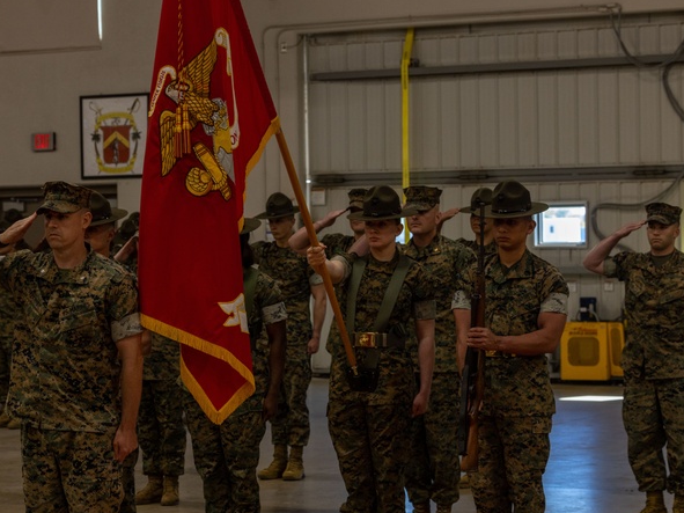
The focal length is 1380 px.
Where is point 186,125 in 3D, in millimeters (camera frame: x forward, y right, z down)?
(6169, -694, -585)

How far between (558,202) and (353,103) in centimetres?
309

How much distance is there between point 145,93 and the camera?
1927 cm

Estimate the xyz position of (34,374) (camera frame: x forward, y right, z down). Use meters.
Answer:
(5.55, -1.25, 0.48)

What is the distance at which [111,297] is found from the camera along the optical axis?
5.57m

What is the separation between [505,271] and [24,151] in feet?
46.5

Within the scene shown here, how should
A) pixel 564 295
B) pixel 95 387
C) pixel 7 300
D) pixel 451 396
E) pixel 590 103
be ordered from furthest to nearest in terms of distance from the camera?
1. pixel 590 103
2. pixel 7 300
3. pixel 451 396
4. pixel 564 295
5. pixel 95 387

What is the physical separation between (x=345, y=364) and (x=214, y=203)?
3.70 feet

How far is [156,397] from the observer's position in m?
9.19

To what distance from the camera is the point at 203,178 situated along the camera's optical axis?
616 cm

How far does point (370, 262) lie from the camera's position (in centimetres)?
699

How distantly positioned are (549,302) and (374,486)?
1233 mm

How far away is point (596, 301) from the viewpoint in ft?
58.5

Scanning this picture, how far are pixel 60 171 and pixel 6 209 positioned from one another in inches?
44.0

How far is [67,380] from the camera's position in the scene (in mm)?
5503

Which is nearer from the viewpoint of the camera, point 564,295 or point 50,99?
point 564,295

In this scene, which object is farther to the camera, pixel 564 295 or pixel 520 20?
pixel 520 20

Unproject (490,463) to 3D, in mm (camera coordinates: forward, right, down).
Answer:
(6667, 713, 998)

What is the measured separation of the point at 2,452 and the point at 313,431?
3.18 m

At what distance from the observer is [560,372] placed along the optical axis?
17.8 meters

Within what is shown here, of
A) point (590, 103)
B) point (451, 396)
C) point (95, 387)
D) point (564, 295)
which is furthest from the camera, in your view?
point (590, 103)

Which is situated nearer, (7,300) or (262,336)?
(262,336)

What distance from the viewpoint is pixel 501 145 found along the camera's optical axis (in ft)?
59.8
